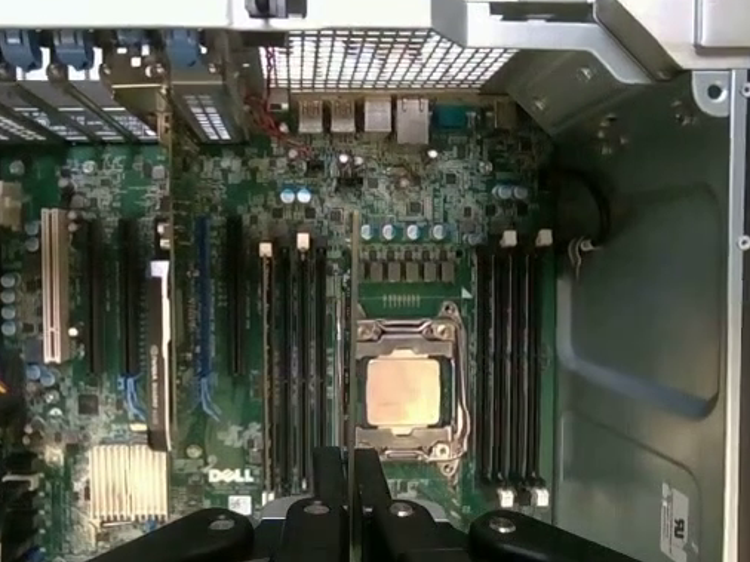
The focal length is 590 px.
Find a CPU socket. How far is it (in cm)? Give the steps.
Location: (412, 361)
Edge pixels: (412, 319), (412, 461)
Size in the image = 461 - 319 = 142 px
Physical size ≈ 8.3 cm
Distance from the camera = focal length × physical size / size in the image = 590 × 8.3 / 142 = 34.5 cm
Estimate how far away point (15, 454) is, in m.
0.335
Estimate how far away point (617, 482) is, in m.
0.277
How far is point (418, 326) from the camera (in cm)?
33.6
